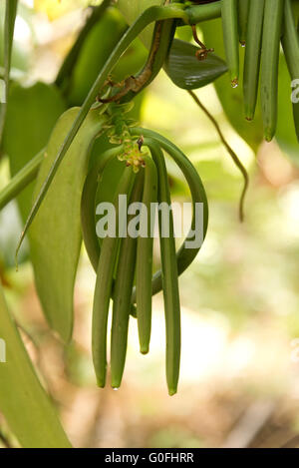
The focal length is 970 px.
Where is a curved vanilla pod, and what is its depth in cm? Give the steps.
Position in the image: (168, 272)
Edges: (152, 141), (174, 392)
Size in the image = √((174 − 152)² + (392 − 141)²) = 252 px
Actual size ≈ 15.2 cm
Distance = focal length × actual size ÷ size in the image = 970 × 15.2 ÷ 252 = 58.5 cm
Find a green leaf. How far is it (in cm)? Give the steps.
Position in the image: (62, 222)
Edges: (52, 327), (74, 108)
Size in the image = √((74 − 52)² + (327 − 108)²) = 220 px
Actual size ≈ 14.5 cm
Distance = focal length × actual size ÷ size in the image = 970 × 14.5 ÷ 220 = 63.9 cm
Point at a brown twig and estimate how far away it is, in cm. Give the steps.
Position in the image: (229, 151)
Edges: (190, 90), (243, 220)
Size in the image = √((243 − 190)² + (220 − 90)²) = 140 px
Actual size ≈ 10.0 cm
Distance = focal length × actual size ÷ size in the image = 970 × 10.0 ÷ 140 = 69.3 cm
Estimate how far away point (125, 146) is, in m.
0.579
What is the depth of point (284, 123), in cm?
75.2
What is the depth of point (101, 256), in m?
0.592
